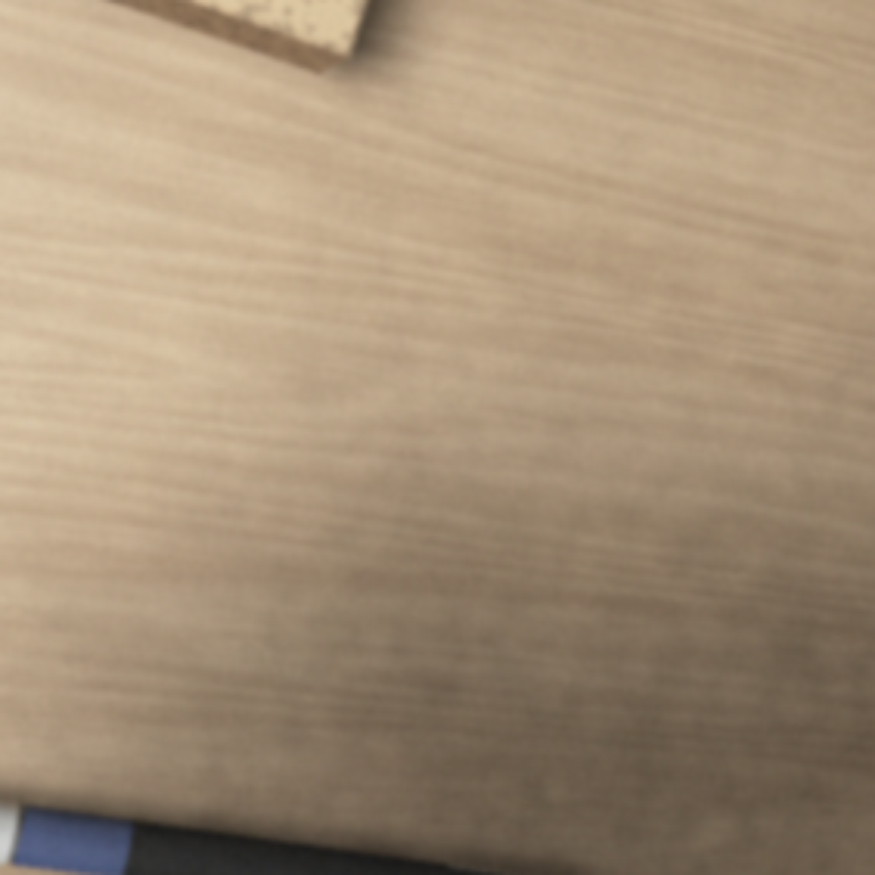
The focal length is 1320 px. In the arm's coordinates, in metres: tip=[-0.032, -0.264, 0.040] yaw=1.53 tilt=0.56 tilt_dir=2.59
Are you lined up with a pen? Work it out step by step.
Pen: at (181, 851)
Spot straight below the gripper: (288, 521)
Error right in the picture ≈ -0.017 m
Error up in the picture ≈ -0.045 m
Picture right, in the arm's axes = (cos(yaw), sin(yaw)) = (cos(1.53), sin(1.53)) = (0.041, 0.999)
Picture up, in the arm's axes = (-sin(yaw), cos(yaw)) = (-0.999, 0.041)
Move = error right × picture right + error up × picture up = -0.017 × (0.041, 0.999) + (-0.045) × (-0.999, 0.041) = (0.044, -0.019) m
Goal = tip + move = (-0.032, -0.264) + (0.044, -0.019) = (0.012, -0.283) m
Length of the move = √(0.044² + (-0.019)²) = 0.048 m
Lined up (within 0.02 m)? 0.048 ≥ 0.02, so no
